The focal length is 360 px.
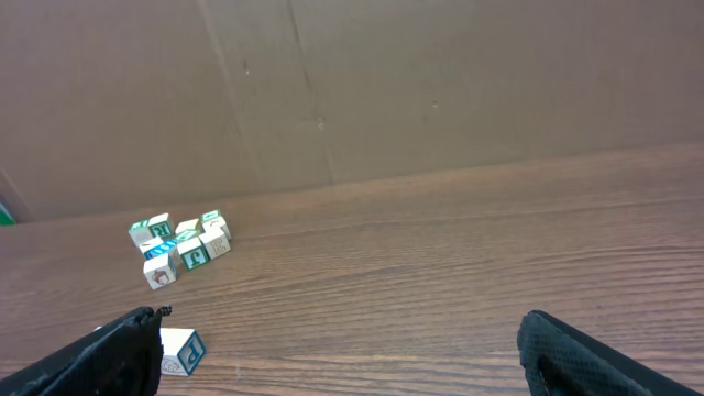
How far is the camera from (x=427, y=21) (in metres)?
0.511

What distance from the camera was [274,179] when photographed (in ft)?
2.231

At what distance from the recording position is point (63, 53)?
0.643 metres

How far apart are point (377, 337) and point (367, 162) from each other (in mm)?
361

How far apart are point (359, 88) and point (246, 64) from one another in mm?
190

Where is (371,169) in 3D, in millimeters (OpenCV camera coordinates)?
(40, -47, 635)

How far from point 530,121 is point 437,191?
0.183 meters

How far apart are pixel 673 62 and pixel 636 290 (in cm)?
37.6

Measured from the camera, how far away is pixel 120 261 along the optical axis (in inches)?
21.77

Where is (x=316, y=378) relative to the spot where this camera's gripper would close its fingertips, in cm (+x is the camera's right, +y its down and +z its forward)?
(-2.7, 11.6, 20.0)

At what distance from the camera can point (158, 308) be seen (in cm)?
42.1

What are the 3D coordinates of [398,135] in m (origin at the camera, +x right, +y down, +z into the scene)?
(0.083, -0.101, 0.597)

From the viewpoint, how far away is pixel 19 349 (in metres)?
0.409

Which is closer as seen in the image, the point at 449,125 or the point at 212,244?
the point at 212,244

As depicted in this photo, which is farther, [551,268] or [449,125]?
[449,125]

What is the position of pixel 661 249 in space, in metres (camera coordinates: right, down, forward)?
(0.305, 0.051, 0.344)

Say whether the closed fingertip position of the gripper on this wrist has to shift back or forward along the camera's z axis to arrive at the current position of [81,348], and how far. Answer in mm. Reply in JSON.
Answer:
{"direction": "back", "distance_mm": 25}

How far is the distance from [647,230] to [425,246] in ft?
0.758

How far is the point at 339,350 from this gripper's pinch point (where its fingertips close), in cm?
24.4

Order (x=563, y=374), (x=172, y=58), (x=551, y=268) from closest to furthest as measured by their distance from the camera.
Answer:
(x=563, y=374) → (x=551, y=268) → (x=172, y=58)

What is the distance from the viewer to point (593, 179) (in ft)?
1.588

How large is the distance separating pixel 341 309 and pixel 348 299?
0.049 ft

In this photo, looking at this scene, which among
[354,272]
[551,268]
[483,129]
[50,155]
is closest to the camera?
[551,268]

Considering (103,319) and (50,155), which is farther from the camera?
(50,155)

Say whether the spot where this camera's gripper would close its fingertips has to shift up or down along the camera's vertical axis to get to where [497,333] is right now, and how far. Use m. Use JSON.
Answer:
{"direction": "down", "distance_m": 0.080}

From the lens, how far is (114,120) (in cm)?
68.9

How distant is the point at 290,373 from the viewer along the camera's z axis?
0.304 m
